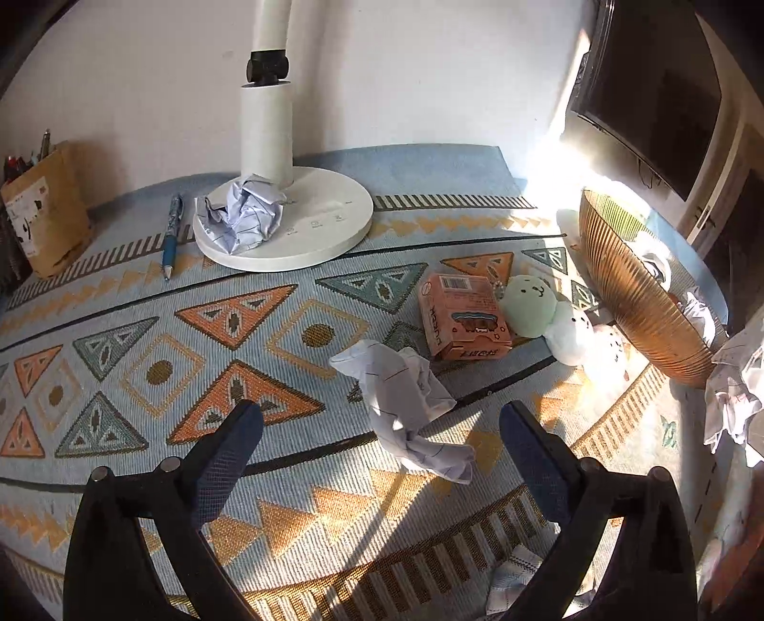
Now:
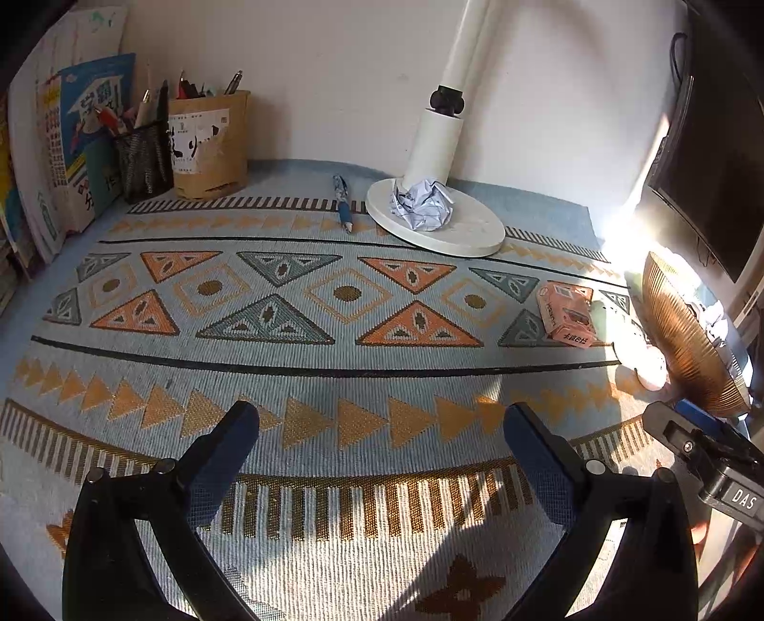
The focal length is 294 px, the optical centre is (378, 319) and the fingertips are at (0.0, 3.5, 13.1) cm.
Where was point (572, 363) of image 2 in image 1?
[476, 391]
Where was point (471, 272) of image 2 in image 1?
[318, 287]
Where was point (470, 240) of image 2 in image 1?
[313, 243]
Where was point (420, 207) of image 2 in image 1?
[238, 220]
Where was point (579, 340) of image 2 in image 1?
[486, 353]
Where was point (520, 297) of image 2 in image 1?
[392, 304]
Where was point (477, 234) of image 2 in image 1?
[328, 227]
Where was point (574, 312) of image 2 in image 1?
[472, 314]
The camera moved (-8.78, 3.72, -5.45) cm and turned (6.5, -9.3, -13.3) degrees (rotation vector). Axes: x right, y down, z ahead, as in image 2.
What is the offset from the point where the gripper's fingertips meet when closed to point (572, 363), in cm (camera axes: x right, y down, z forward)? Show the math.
In image 1: (476, 391)
Lens distortion: large, but it has little effect on this depth
Corrected for the turn = (476, 391) rotated by (-6.5, 9.3, 13.3) degrees = (511, 463)
Disparity in y = 463 - 363 = 100 px
Pixels from centre = 463 - 319 = 144 px
Depth = (focal length * move down - pixels from centre * move ahead) / disparity = (294 * 3.72 - 144 * (-5.45)) / 100 = (1093.68 - (-784.8)) / 100 = 1878.48 / 100 = 18.8 cm
Right of the camera: about 14.9 cm
Down from the camera: about 3.4 cm
From the fingertips = (right, down, depth) - fingertips = (14.9, 3.4, 18.8) - (0.0, 3.5, 13.1) = (14.9, -0.1, 5.7) cm
Between the fingers? no
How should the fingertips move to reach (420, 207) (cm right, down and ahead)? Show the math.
In image 1: (238, 220)
Lens distortion: too large to triangulate
Estimated depth: about 24.7 cm
Right of the camera: about 3.8 cm
Down from the camera: about -9.9 cm
From the fingertips = (right, down, depth) - fingertips = (3.8, -9.9, 24.7) - (0.0, 3.5, 13.1) = (3.8, -13.4, 11.6) cm
Between the fingers? no
